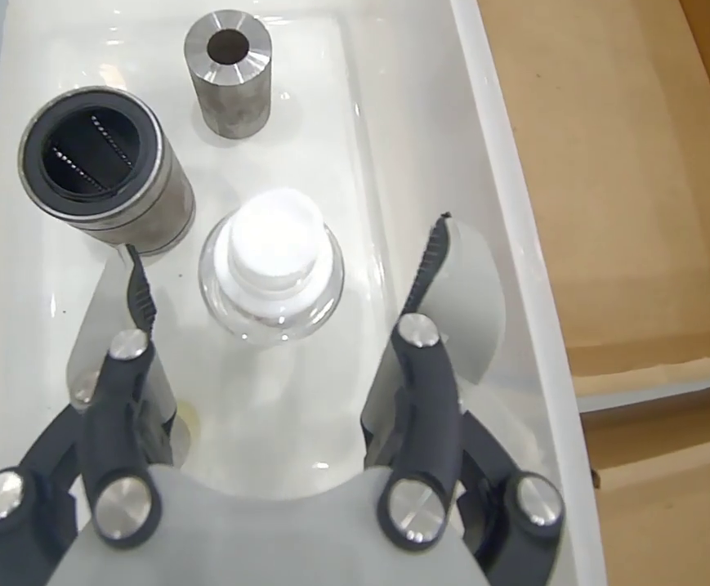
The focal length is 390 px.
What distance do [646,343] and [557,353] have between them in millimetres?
152

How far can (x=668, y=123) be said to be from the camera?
24.9 centimetres

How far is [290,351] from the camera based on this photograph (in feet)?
0.643

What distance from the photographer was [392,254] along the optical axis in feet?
0.688

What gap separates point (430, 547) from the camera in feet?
0.202

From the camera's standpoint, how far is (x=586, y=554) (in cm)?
11.6

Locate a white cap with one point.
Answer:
(270, 270)

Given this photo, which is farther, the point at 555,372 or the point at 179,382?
the point at 179,382

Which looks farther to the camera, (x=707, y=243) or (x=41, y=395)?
(x=707, y=243)

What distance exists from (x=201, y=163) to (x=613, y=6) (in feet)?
0.937

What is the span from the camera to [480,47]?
0.427 ft

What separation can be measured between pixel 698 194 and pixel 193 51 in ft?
0.965

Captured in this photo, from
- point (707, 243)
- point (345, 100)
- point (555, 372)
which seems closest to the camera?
point (555, 372)

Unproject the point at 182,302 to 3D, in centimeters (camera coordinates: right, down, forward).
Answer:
(-8.7, 0.6, 18.6)

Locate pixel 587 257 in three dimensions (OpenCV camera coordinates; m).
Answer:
(0.124, -0.020, 0.229)

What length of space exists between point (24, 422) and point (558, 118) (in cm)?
32.5

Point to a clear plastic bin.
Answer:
(496, 94)

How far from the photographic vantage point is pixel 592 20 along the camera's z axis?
245 mm

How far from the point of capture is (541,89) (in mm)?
233

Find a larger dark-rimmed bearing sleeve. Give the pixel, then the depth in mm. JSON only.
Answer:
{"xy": [104, 171], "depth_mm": 148}
